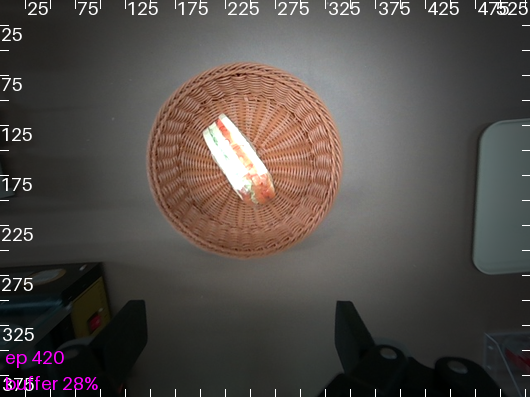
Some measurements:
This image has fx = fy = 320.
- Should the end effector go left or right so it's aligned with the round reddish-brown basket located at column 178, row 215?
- Left
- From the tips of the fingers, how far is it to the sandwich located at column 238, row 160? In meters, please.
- 0.286 metres
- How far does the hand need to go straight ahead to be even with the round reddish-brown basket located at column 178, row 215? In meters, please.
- 0.344 metres
